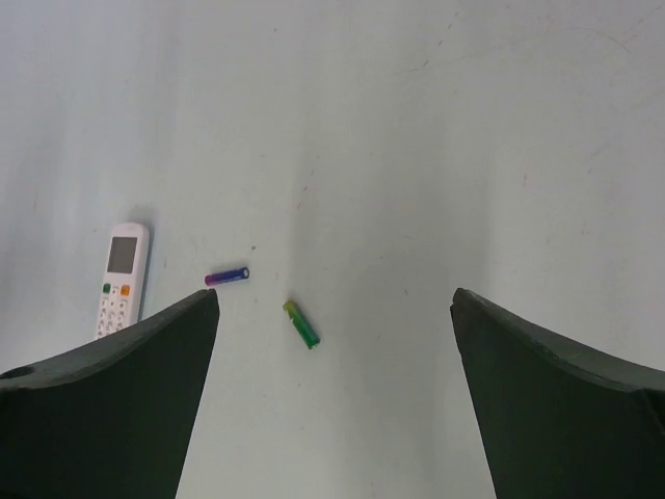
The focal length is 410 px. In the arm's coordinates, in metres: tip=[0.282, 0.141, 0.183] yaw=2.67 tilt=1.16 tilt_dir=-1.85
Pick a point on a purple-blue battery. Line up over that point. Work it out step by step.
Purple-blue battery: pixel (239, 274)
Going straight down, the gripper lands at: (430, 321)
Offset right in the image ≈ -0.163 m
Offset up in the image ≈ 0.045 m
Image right, in the arm's axes = (cos(yaw), sin(yaw)) = (cos(2.67), sin(2.67)) = (-0.891, 0.454)
Image up, in the arm's axes = (-sin(yaw), cos(yaw)) = (-0.454, -0.891)
Move = offset right · image right + offset up · image up = -0.163 · (-0.891, 0.454) + 0.045 · (-0.454, -0.891) = (0.125, -0.114) m
Target = tip + move = (0.282, 0.141) + (0.125, -0.114) = (0.407, 0.027) m
Length of the move = √(0.125² + (-0.114)²) = 0.169 m
Lined up before the move (within 0.02 m)? 0.169 ≥ 0.02, so no
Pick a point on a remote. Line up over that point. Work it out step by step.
Remote: pixel (130, 238)
Going straight down, the gripper lands at: (430, 321)
Offset right in the image ≈ -0.284 m
Offset up in the image ≈ 0.089 m
Image right, in the arm's axes = (cos(yaw), sin(yaw)) = (cos(2.67), sin(2.67)) = (-0.891, 0.454)
Image up, in the arm's axes = (-sin(yaw), cos(yaw)) = (-0.454, -0.891)
Move = offset right · image right + offset up · image up = -0.284 · (-0.891, 0.454) + 0.089 · (-0.454, -0.891) = (0.213, -0.208) m
Target = tip + move = (0.282, 0.141) + (0.213, -0.208) = (0.495, -0.067) m
Length of the move = √(0.213² + (-0.208)²) = 0.298 m
Lined up before the move (within 0.02 m)? 0.298 ≥ 0.02, so no
